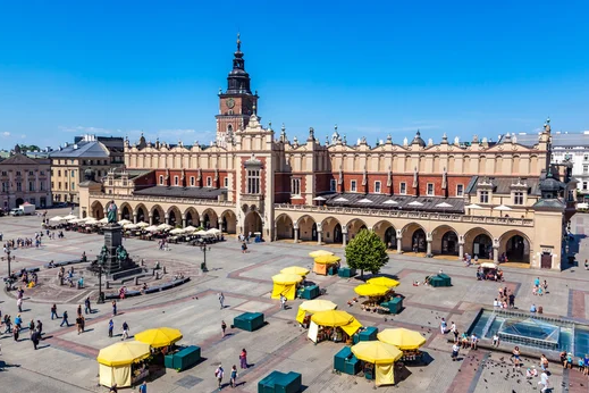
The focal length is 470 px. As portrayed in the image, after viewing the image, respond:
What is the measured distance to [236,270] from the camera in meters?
50.7

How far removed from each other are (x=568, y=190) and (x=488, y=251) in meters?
14.2

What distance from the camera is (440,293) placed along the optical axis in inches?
1669

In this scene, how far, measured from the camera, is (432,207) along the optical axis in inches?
2432

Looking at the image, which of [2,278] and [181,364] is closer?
[181,364]

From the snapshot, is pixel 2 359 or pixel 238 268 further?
pixel 238 268

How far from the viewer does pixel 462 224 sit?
56.1 meters

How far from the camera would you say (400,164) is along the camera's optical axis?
68782 mm

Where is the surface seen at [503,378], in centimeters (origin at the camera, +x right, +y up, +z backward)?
(1151, -1004, -2585)

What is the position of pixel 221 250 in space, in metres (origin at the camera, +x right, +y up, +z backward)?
(-9.66, -7.17, -62.32)

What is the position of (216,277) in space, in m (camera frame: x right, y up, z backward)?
(-7.95, -8.24, -47.64)

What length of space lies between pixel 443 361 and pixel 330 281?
20.0 metres

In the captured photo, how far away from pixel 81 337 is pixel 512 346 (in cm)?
2832

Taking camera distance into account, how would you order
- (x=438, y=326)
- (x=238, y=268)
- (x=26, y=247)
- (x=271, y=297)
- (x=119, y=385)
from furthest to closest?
(x=26, y=247) > (x=238, y=268) > (x=271, y=297) > (x=438, y=326) > (x=119, y=385)

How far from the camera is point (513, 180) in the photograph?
60.0m

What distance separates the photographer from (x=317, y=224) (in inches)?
2604

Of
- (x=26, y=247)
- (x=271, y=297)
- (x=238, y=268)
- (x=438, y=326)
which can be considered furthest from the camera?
(x=26, y=247)

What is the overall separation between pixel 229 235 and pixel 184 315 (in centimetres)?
3893

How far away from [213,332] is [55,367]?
32.5ft

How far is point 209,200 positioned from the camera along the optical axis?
7684 cm

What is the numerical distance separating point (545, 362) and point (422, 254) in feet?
111

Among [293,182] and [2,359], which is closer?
[2,359]

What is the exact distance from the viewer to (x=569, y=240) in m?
69.4
